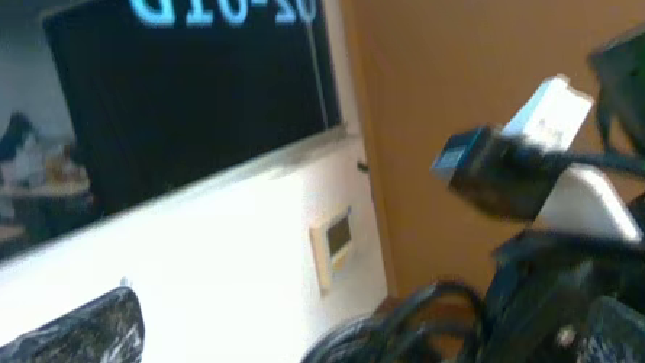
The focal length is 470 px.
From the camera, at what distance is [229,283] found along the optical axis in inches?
26.59

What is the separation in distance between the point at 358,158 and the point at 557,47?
0.44 metres

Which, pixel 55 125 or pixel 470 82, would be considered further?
pixel 470 82

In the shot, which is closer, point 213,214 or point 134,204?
point 134,204

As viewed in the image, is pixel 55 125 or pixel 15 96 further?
pixel 55 125

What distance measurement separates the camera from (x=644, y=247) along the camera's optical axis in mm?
167

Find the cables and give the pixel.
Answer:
(406,347)

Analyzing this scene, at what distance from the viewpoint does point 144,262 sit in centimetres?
56.5

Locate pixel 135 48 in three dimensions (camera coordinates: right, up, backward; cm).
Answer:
(-23.4, 16.8, -60.9)

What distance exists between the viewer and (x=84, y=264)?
1.683 ft

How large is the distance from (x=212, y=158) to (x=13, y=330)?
0.33 m

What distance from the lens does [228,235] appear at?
0.67m

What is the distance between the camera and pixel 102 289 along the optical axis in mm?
524

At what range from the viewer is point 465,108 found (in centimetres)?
85.4

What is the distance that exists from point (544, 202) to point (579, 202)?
0.01m

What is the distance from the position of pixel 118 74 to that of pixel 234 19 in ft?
0.76

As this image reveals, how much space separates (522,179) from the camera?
0.611ft

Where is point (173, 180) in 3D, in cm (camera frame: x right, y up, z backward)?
(-19.8, 0.2, -65.7)
